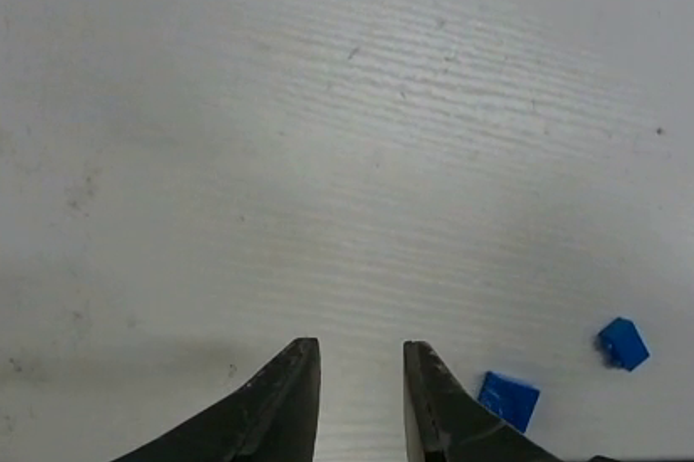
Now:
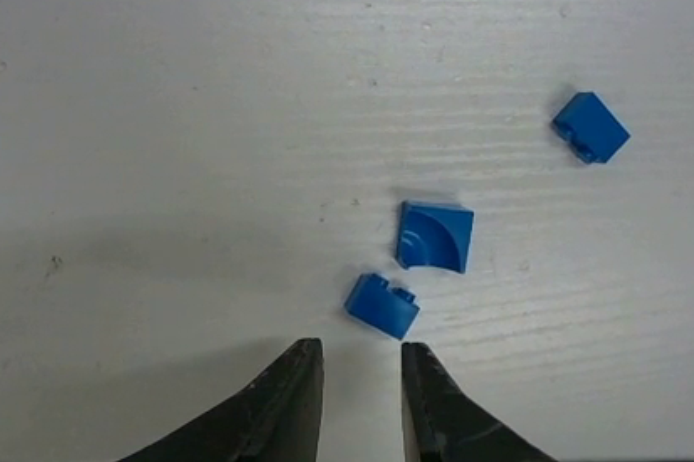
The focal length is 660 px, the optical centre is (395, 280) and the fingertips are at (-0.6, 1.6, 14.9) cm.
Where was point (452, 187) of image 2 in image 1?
[511, 366]
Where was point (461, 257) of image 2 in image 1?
[524, 423]
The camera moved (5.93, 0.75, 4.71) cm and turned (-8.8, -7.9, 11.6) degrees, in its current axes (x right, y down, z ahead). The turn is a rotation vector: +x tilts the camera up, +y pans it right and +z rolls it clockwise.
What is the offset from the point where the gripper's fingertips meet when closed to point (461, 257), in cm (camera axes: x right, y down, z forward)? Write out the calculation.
In image 1: (524, 423)
Lens distortion: small
Without the rotation = (524, 423) rotated by (8.8, 7.9, -11.6) degrees = (635, 285)
Disparity in x = 635 − 461 = 174 px
Pixels from centre = 635 − 395 = 240 px
Depth = (focal length × move right − pixels from centre × move ahead) / disparity = (660 × 5.93 − 240 × 4.71) / 174 = (3913.8 − 1130.4) / 174 = 2783.4 / 174 = 16.0 cm
Right of the camera = (x − centre x) × depth / focal length = (461 − 395) × 16.0 / 660 = 1.6 cm
Down from the camera = (y − centre y) × depth / focal length = (257 − 280) × 16.0 / 660 = -0.6 cm
From the fingertips = (right, down, depth) − fingertips = (1.6, -0.6, 16.0) − (-0.6, 1.6, 14.9) = (2.2, -2.2, 1.1) cm
Between the fingers? no
